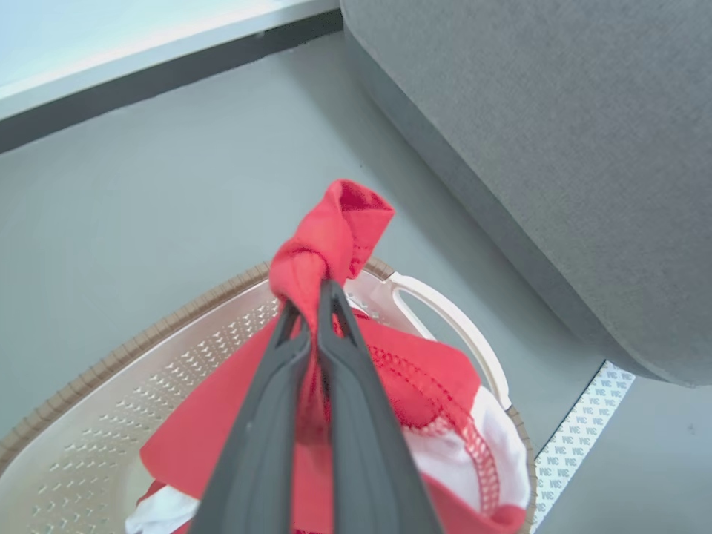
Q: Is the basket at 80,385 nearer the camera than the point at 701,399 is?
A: yes
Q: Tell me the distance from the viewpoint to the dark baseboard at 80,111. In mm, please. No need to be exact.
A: 360 mm
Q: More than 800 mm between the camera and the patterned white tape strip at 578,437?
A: no
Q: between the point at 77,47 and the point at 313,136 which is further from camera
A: the point at 313,136
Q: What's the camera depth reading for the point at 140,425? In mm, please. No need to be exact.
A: 251 mm
